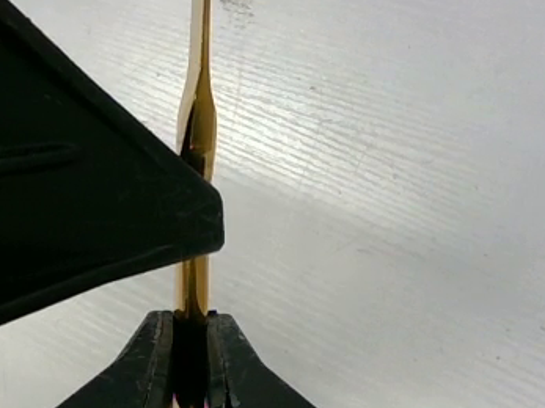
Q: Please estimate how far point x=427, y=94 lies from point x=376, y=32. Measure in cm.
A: About 3.5 cm, straight-line.
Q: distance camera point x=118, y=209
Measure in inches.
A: 4.2 in, roughly.
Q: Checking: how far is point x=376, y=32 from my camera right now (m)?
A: Point x=376, y=32 sits about 0.267 m away.
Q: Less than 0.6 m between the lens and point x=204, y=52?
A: Yes.
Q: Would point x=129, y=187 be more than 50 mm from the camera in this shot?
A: Yes.
